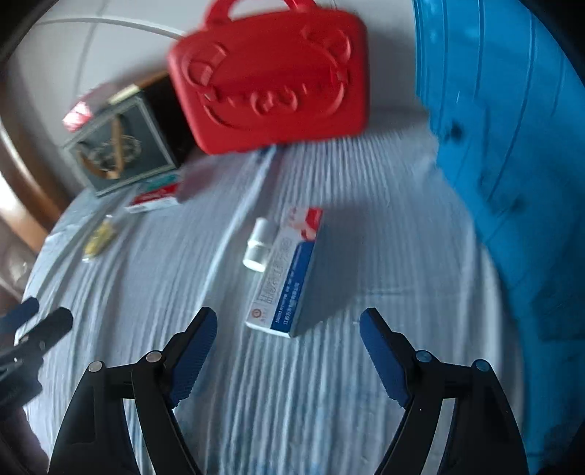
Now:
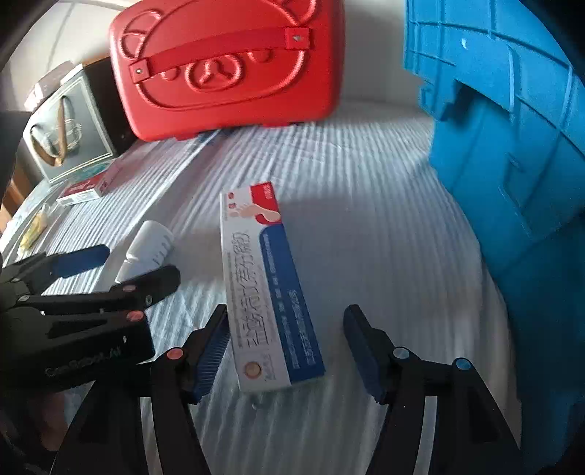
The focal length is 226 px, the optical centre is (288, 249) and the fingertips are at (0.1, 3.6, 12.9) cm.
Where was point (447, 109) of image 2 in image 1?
[447, 134]
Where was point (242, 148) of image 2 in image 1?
[302, 161]
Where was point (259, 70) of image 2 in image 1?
[311, 101]
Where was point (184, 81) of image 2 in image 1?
[250, 108]
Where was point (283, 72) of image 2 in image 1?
[329, 102]
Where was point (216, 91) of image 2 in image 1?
[277, 116]
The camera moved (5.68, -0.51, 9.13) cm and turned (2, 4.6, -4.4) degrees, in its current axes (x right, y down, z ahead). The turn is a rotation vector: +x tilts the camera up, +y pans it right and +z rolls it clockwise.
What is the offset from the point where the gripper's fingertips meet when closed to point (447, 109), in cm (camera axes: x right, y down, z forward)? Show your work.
Same point in image 1: (447, 134)
Lens distortion: too large to triangulate
Depth by eye ≈ 11.1 cm
Right of the camera ≈ 11.8 cm
Down from the camera ≈ -10.4 cm
From the fingertips = (right, down, depth) − fingertips = (11.8, -10.4, 11.1) − (0.1, 3.6, 12.9) = (11.7, -14.0, -1.8) cm
Between the fingers? no
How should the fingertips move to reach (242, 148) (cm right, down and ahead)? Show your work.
Same point in image 1: (302, 161)
Lens distortion: too large to triangulate
Depth by eye ≈ 23.4 cm
Right of the camera ≈ -5.3 cm
Down from the camera ≈ -11.5 cm
From the fingertips = (right, down, depth) − fingertips = (-5.3, -11.5, 23.4) − (0.1, 3.6, 12.9) = (-5.4, -15.1, 10.5) cm
Between the fingers? no
